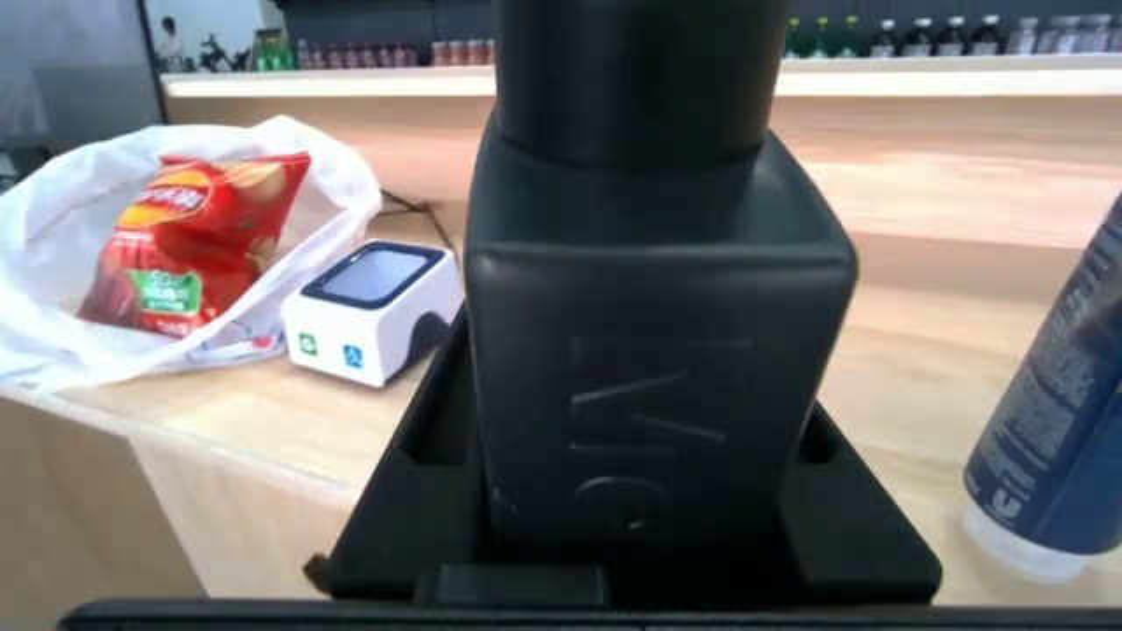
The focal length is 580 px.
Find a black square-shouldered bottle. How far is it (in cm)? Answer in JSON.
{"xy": [660, 265], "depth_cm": 5.1}
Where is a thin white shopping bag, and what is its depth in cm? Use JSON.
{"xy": [63, 351], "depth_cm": 42.6}
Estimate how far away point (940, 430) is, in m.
0.331
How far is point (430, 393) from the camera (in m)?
0.091
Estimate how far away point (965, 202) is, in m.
0.533
